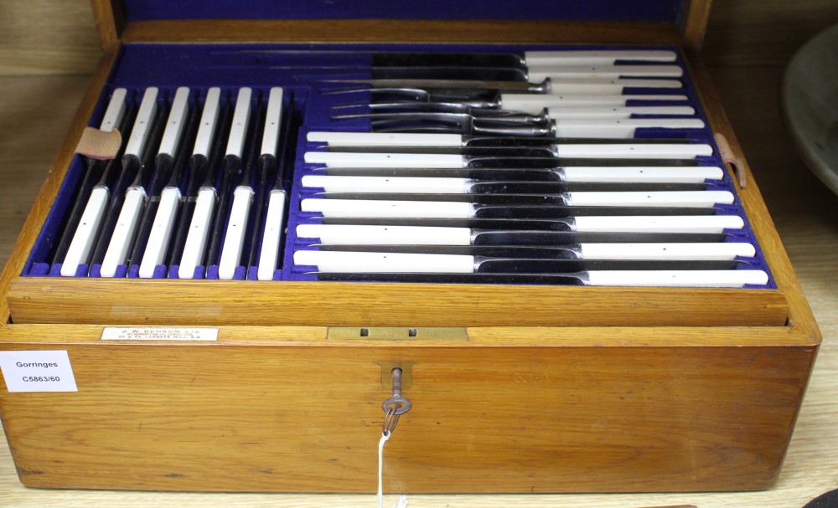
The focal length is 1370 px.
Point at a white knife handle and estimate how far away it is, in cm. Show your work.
Pixel: (574, 100)
Opposite edges: (500, 102), (686, 97)
Size in the image = sqrt((686 - 500)^2 + (102 - 97)^2) = 186 px
True size ≈ 12.7 cm
Distance = focal length * true size / size in the image = 1370 * 12.7 / 186 = 93.5 cm
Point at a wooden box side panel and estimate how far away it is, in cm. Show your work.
Pixel: (390, 306)
Opposite edges: (8, 300), (783, 306)
Size in the image = sqrt((783 - 8)^2 + (306 - 300)^2) = 775 px
True size ≈ 43.9 cm
Distance = focal length * true size / size in the image = 1370 * 43.9 / 775 = 77.6 cm
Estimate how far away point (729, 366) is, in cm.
77.2
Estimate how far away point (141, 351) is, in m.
0.76
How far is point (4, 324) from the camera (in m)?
0.77
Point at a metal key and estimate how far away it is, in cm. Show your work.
Pixel: (395, 404)
Opposite edges: (389, 434), (400, 369)
Size in the image = sqrt((400 - 389)^2 + (434 - 369)^2) = 66 px
True size ≈ 3.8 cm
Distance = focal length * true size / size in the image = 1370 * 3.8 / 66 = 78.9 cm
